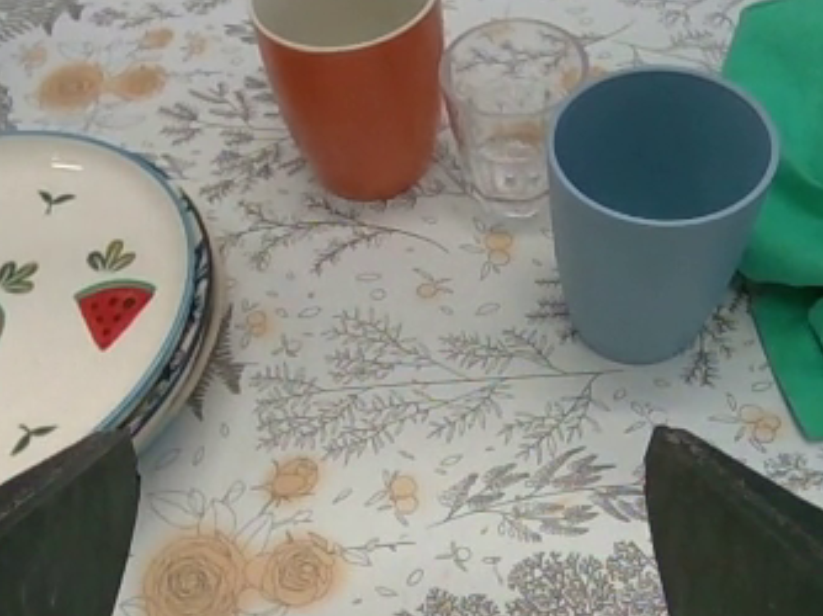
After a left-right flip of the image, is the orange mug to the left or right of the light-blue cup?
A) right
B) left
A
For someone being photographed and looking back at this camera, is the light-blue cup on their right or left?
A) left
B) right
A
